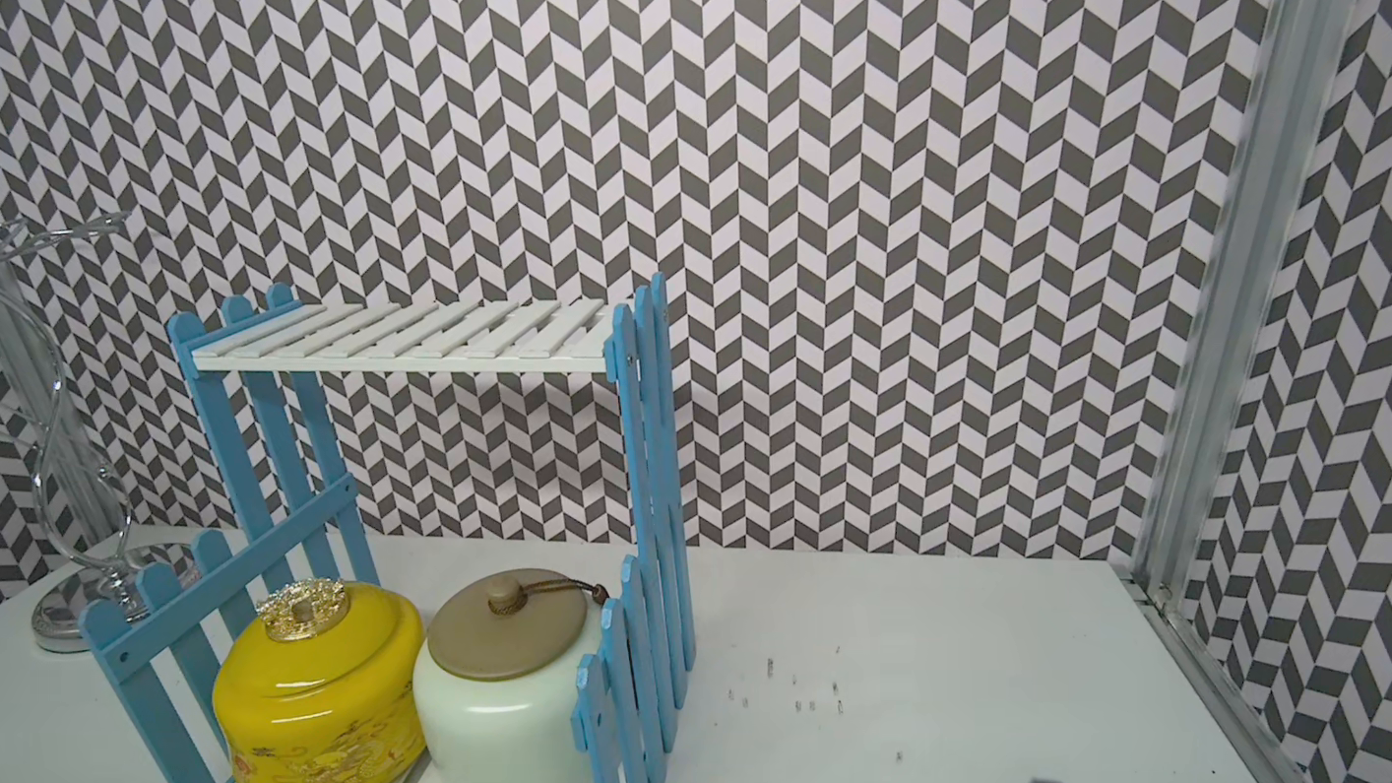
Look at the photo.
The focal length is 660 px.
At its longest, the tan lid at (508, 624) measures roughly ten centimetres.
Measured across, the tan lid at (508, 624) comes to six centimetres.
